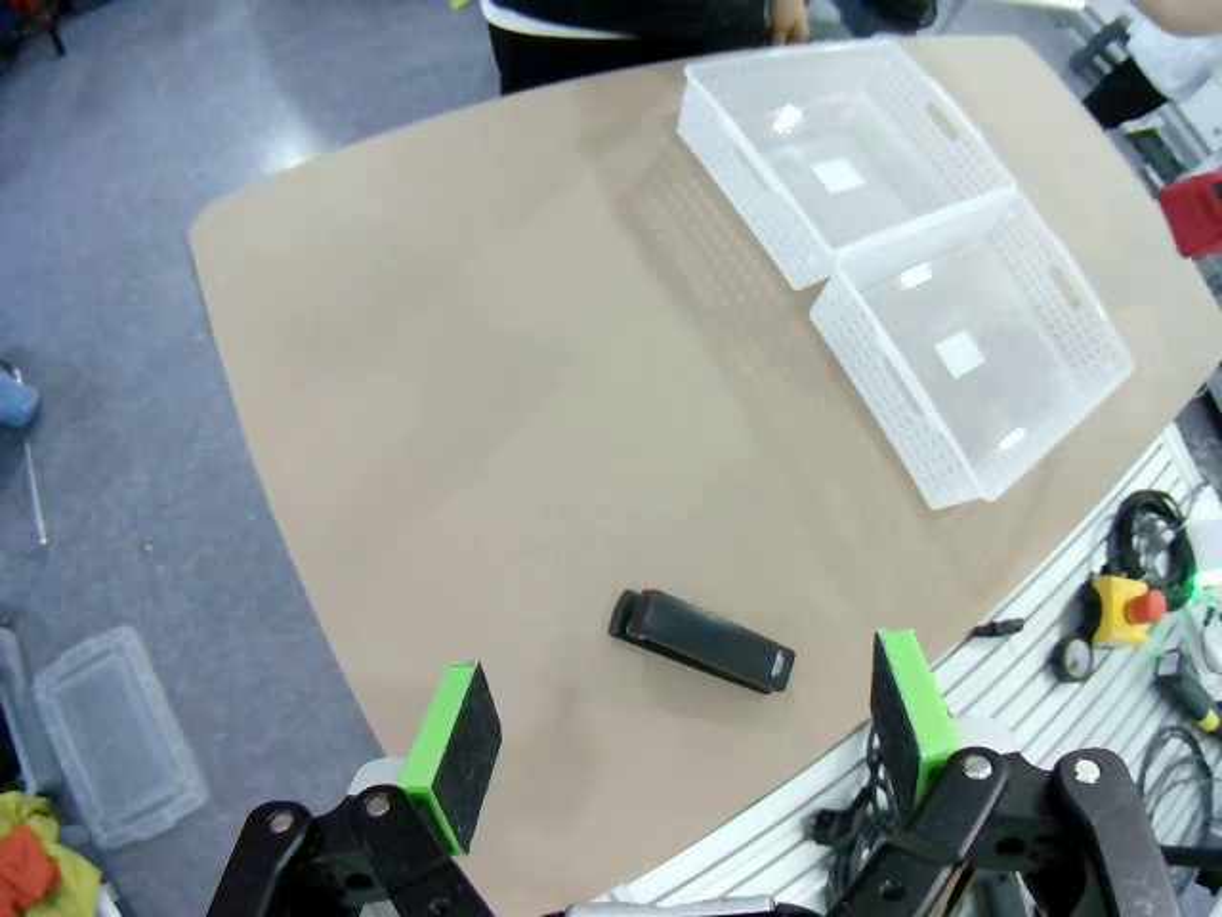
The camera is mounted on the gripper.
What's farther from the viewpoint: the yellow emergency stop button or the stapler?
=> The yellow emergency stop button
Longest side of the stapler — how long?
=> 12.4 centimetres
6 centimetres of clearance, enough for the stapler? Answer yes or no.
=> Yes
